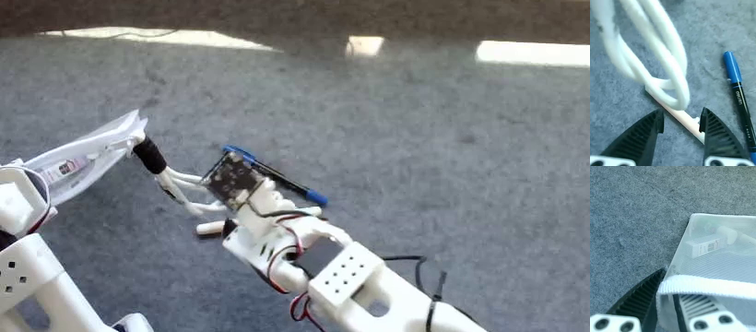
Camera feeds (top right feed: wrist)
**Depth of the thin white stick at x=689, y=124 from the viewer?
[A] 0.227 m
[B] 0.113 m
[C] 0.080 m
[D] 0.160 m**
D

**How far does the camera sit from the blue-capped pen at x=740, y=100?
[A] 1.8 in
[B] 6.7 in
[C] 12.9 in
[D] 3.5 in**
B

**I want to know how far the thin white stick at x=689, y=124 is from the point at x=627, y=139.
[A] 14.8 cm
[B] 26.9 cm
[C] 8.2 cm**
C

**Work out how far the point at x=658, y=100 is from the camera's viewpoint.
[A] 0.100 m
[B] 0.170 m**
B

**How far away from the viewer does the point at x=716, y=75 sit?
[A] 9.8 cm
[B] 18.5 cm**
B

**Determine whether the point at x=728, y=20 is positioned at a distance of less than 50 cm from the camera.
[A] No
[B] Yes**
B

